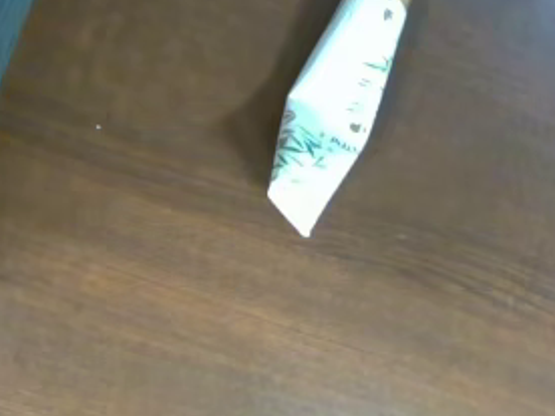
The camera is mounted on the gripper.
<question>Checking: how far is pixel [308, 256] from my camera right now? Tell me briefly.</question>
<answer>Roughly 0.501 m from the viewpoint.</answer>
<question>For my depth test, please say which of pixel [35, 103] and pixel [485, 17] is the farther object. Tell me briefly.</question>
<answer>The farther one is pixel [485, 17].</answer>
<question>What's the distance from my viewpoint to pixel [525, 199]? Tell me briefly.</question>
<answer>It's 0.558 m away.</answer>
<question>I need the actual distance from pixel [35, 103] to pixel [525, 199], not the on-screen one. Tell me briefly.</question>
<answer>roughly 0.400 m</answer>
<question>How far is pixel [509, 35] from me, looking through this camera? Tell me briefly.</question>
<answer>It's about 0.574 m away.</answer>
<question>camera to pixel [139, 141] distance pls
Tell me briefly.</question>
<answer>Roughly 0.477 m from the viewpoint.</answer>
<question>How far back from the lens is pixel [159, 320]? Tell me briefly.</question>
<answer>That's 0.466 m.</answer>
<question>Tell me how far it is between pixel [485, 17] and pixel [139, 141]. Tell me briefly.</question>
<answer>Estimated: 0.317 m.</answer>
